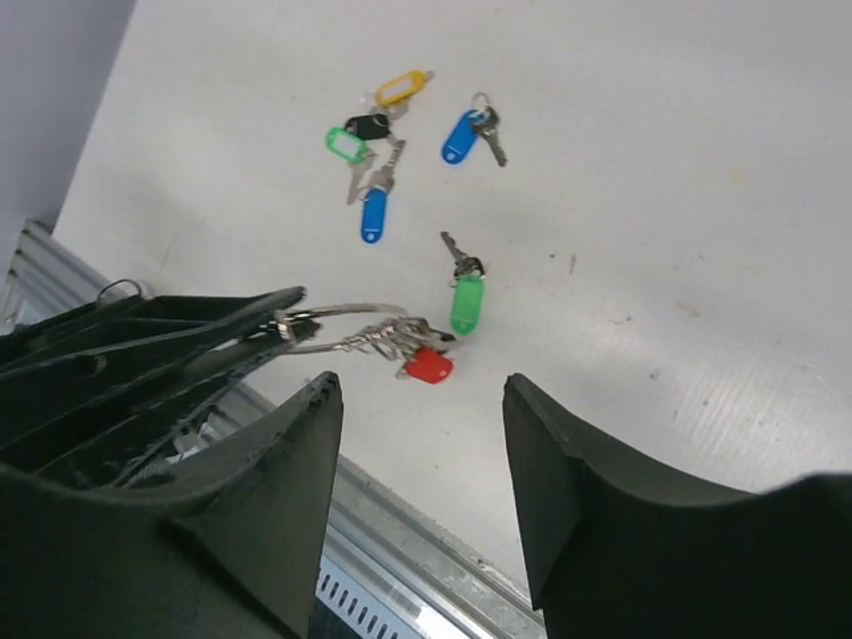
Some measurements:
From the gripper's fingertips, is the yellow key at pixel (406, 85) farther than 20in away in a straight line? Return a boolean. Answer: False
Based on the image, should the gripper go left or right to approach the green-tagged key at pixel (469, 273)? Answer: right
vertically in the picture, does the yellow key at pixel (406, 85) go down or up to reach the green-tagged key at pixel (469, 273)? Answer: down
